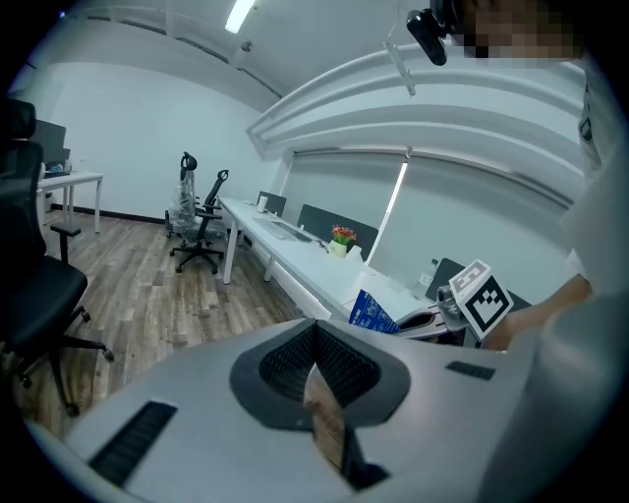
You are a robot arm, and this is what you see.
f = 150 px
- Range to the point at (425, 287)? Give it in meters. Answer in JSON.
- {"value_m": 0.62}
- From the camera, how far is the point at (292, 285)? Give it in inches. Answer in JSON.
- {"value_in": 69}
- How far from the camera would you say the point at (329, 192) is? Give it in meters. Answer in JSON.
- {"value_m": 1.63}
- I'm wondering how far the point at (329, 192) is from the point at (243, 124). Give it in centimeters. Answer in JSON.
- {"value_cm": 224}
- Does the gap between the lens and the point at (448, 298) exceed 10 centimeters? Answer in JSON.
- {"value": true}
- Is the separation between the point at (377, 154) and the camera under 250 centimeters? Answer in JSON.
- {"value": true}
